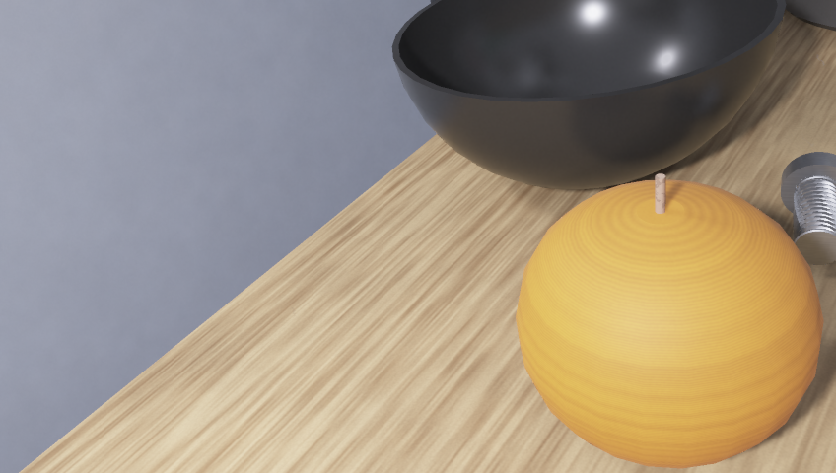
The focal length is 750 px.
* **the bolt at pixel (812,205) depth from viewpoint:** 27 centimetres
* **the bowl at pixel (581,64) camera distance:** 40 centimetres
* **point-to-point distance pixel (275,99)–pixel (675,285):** 63 centimetres
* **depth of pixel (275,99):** 76 centimetres
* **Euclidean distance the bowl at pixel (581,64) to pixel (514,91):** 4 centimetres
